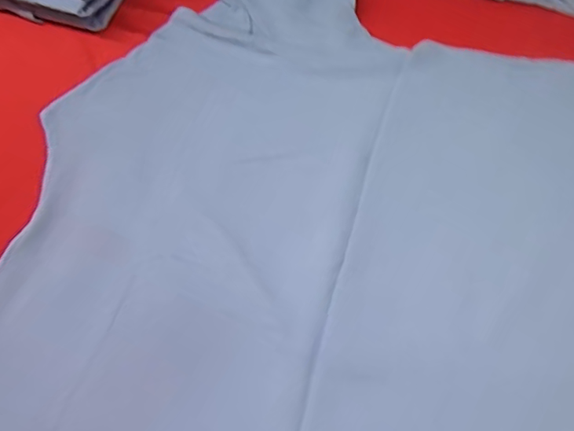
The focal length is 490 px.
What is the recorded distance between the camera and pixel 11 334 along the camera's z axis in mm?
491

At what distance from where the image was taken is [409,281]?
439 millimetres

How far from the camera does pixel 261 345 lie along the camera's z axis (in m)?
0.449

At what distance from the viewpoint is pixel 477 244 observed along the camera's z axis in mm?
446

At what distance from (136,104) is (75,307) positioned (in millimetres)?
202

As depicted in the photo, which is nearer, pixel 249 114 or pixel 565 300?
pixel 565 300

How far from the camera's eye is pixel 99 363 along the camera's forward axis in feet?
1.568

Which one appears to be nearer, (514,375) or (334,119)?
(514,375)

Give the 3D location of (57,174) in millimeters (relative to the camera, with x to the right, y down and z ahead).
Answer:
(-219, -45, 531)

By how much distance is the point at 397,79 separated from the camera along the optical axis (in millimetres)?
509

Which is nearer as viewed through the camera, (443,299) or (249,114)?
(443,299)

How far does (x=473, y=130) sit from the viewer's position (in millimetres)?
477

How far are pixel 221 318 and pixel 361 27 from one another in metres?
0.342

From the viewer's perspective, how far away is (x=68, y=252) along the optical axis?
1.649 feet

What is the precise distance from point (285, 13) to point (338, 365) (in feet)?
1.262

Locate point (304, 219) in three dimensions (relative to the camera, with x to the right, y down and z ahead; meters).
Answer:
(0.021, 0.001, 0.482)

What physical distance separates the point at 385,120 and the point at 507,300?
0.211 metres

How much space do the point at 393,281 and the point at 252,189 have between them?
0.542 ft

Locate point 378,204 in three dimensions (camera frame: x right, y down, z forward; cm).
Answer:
(9.2, -1.2, 46.8)

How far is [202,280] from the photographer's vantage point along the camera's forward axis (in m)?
0.481

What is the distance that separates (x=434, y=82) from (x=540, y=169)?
144 mm
